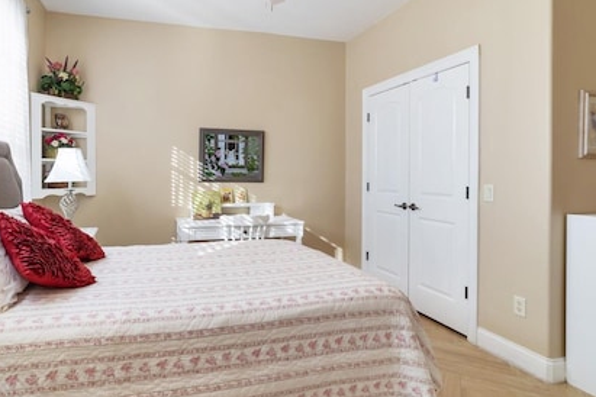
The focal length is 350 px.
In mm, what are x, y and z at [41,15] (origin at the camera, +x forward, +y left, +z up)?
(2773, 2368, 1696)

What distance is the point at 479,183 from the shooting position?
276cm

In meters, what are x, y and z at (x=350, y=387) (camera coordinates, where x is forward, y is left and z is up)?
(1.44, -0.18, -0.72)

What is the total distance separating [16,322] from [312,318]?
1011 mm

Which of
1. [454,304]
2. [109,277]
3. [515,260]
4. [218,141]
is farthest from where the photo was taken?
[218,141]

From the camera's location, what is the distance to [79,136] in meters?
3.07

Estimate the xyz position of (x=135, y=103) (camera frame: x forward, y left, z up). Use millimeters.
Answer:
(3286, 1669, 974)

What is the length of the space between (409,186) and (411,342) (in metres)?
2.09

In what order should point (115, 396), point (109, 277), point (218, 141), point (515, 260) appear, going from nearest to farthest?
point (115, 396)
point (109, 277)
point (515, 260)
point (218, 141)

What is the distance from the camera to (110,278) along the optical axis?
4.90ft

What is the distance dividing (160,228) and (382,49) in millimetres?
2896

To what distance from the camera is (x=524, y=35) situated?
2421mm

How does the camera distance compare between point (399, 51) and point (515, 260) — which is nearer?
point (515, 260)

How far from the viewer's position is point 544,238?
240 centimetres

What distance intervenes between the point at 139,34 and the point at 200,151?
134 cm

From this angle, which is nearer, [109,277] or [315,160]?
[109,277]

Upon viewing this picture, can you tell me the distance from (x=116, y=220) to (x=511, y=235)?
10.7ft

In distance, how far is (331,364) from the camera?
4.61ft

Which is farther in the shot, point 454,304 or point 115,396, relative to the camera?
point 454,304

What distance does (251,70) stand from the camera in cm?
376

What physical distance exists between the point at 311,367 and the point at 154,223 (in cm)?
260

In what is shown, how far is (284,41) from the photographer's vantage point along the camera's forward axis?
12.8 feet

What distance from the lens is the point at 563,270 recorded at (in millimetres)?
2425
